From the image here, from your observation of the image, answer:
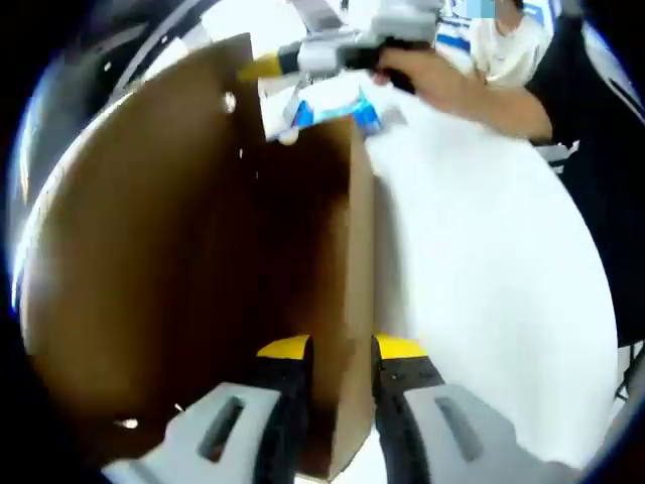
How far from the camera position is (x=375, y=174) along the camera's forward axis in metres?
0.27

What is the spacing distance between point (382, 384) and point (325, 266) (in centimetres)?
16.7

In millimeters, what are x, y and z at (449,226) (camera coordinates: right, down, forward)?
(116, -18, 198)

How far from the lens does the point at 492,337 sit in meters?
0.14

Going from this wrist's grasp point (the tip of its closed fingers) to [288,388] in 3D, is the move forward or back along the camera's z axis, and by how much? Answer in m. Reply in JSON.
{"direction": "back", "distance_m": 0.063}

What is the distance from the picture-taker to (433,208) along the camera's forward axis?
0.21m

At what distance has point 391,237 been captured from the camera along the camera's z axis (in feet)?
0.71

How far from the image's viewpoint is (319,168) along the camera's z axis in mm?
250

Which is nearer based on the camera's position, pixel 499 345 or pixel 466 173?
pixel 499 345

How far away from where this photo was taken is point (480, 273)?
16.5 centimetres

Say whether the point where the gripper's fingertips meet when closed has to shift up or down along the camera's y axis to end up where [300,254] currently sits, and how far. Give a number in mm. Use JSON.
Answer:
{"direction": "up", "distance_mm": 38}

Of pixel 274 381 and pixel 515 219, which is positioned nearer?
pixel 274 381

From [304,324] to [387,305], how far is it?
84mm

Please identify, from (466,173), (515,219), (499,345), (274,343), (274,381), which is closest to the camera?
(274,381)

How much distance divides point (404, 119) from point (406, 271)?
0.27 m

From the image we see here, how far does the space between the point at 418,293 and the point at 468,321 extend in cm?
5.4

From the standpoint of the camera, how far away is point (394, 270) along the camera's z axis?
0.20 metres

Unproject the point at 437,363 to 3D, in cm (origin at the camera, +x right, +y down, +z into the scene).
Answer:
(8.6, 10.2, 14.6)

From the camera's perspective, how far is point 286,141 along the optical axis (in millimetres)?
225

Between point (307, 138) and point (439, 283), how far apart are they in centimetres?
20.7

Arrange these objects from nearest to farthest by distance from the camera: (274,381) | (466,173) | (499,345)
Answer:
(274,381)
(499,345)
(466,173)

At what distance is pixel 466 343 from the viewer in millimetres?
144

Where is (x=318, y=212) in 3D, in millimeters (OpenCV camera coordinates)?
(-23, -40, 264)

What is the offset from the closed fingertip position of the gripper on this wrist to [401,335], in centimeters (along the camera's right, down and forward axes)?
(5.9, 3.0, 4.6)

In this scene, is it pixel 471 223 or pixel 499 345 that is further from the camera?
pixel 471 223

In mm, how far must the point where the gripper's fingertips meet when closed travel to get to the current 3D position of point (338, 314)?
76

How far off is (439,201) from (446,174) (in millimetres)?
43
